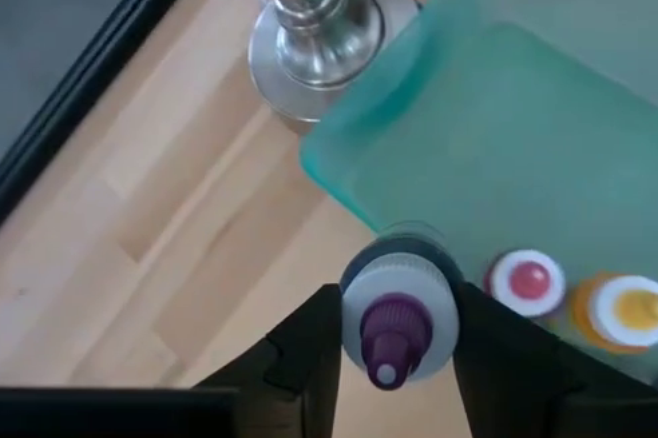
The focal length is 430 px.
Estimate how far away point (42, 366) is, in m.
0.35
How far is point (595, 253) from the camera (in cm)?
26.6
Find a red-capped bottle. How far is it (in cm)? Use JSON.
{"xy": [526, 282], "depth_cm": 17.8}
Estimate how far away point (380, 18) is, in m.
0.29
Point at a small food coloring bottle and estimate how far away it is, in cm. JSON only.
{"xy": [399, 318], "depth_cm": 8.5}
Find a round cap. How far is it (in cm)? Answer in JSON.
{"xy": [355, 313], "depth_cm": 9.2}
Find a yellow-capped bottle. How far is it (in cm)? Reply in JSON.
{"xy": [627, 313], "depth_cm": 16.8}
